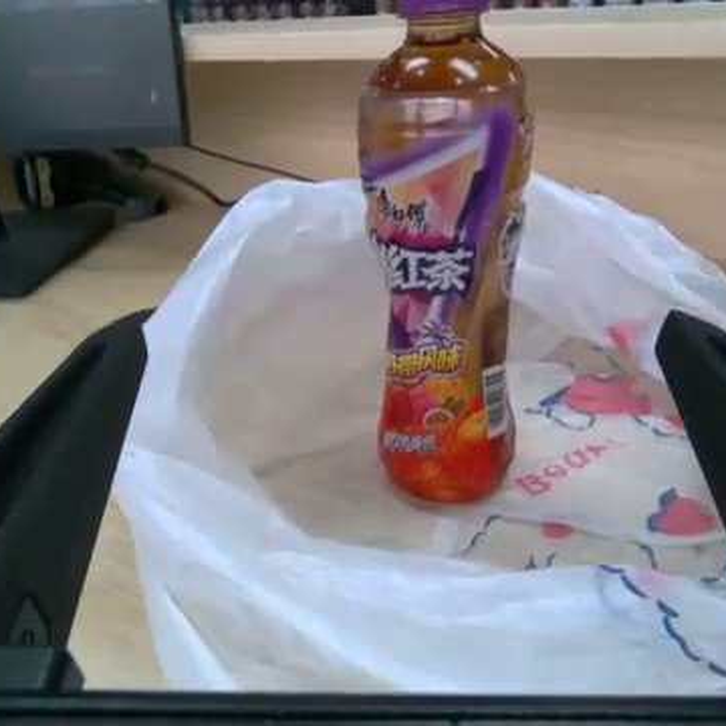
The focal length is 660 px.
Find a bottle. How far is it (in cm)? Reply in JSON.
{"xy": [444, 130], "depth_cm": 22.2}
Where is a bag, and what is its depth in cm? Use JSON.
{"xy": [331, 585], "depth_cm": 22.6}
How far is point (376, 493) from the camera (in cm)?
32.0
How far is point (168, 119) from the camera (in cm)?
53.0
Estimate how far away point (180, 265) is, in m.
0.59
